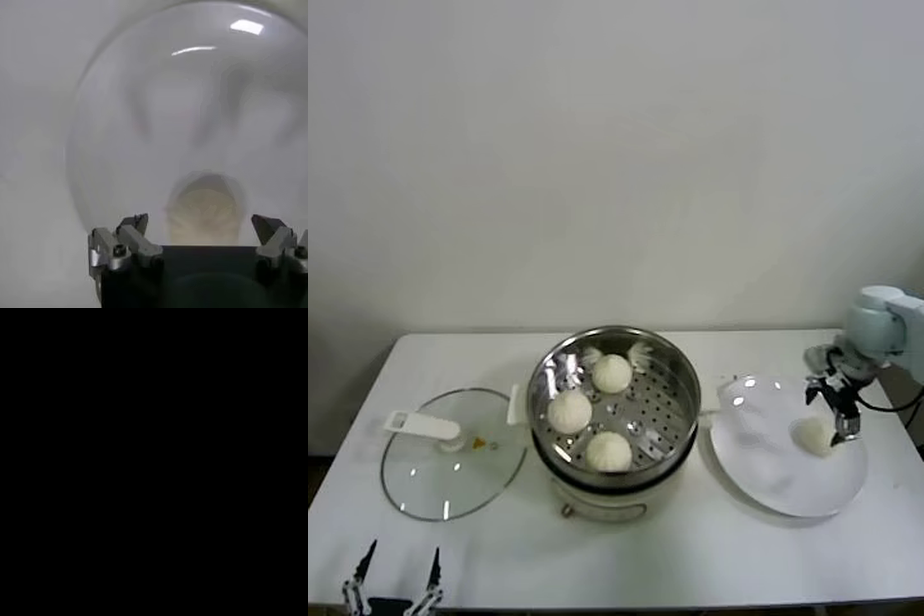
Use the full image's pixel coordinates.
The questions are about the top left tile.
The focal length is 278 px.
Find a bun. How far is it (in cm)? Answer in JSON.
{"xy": [203, 209], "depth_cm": 31.4}
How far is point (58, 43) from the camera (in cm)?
29.7
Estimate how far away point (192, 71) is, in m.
0.301
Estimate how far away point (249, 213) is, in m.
0.325
